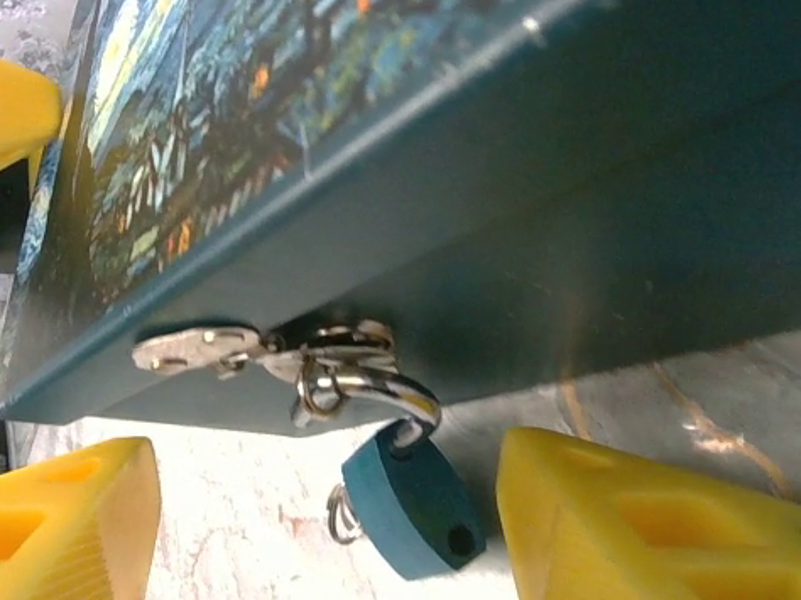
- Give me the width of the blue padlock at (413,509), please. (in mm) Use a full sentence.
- To grasp the blue padlock at (413,509), the gripper must open about 19 millimeters.
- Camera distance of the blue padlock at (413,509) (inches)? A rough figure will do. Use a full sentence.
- The blue padlock at (413,509) has a depth from the camera of 4 inches.
